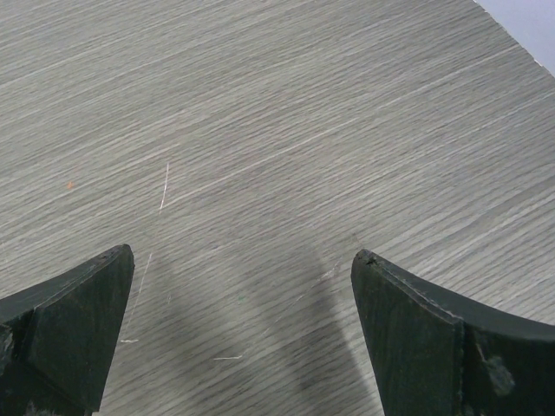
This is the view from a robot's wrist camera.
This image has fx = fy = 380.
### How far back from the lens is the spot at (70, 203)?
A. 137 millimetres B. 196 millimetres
B. 196 millimetres

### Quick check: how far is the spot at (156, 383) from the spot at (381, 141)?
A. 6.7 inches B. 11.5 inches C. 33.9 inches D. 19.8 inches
A. 6.7 inches

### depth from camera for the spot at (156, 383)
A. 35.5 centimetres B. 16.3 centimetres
B. 16.3 centimetres

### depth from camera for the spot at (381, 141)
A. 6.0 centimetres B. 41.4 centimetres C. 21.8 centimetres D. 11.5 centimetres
C. 21.8 centimetres

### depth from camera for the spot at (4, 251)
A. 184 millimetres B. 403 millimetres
A. 184 millimetres

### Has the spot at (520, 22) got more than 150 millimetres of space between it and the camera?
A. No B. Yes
B. Yes

